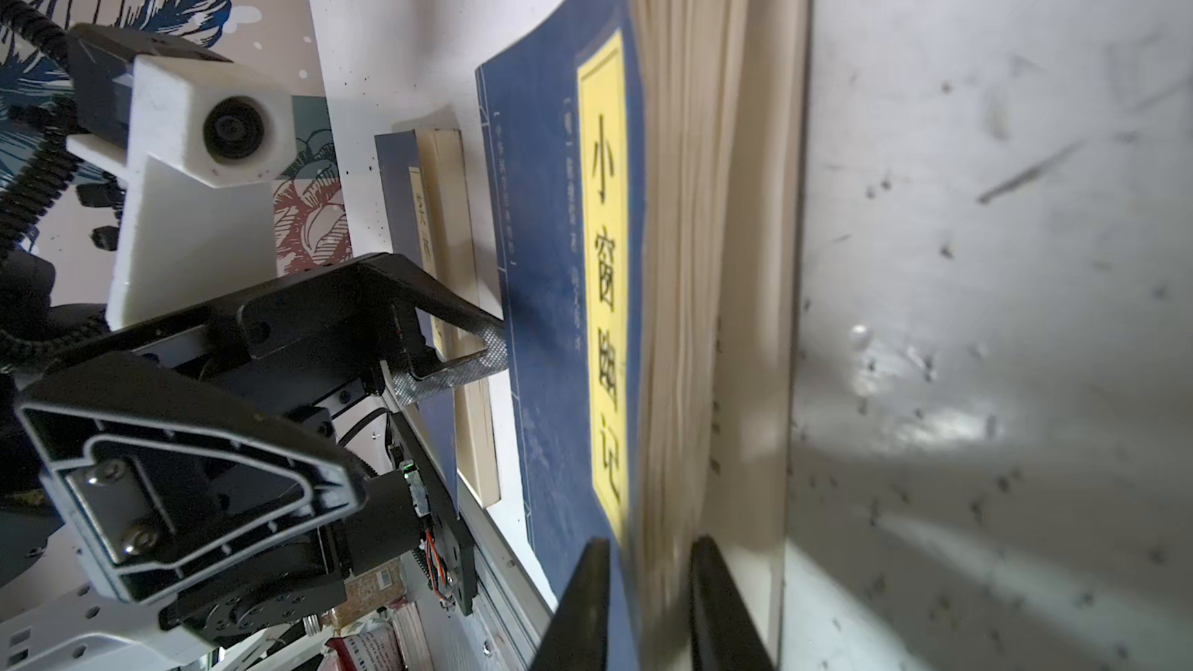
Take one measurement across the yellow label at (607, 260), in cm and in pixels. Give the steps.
Actual size ≈ 9.2 cm
Edges: (599, 49), (618, 541)
Apparent size = sqrt((618 - 599)^2 + (541 - 49)^2) = 492 px
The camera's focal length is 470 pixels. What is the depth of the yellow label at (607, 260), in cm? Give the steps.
Depth = focal length * actual size / apparent size = 470 * 9.2 / 492 = 8.8 cm
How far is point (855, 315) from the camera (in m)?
0.079
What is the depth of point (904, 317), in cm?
7.3
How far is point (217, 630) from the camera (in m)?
0.286
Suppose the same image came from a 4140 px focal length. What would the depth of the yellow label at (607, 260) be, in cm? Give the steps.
Depth = focal length * actual size / apparent size = 4140 * 9.2 / 492 = 77.4 cm
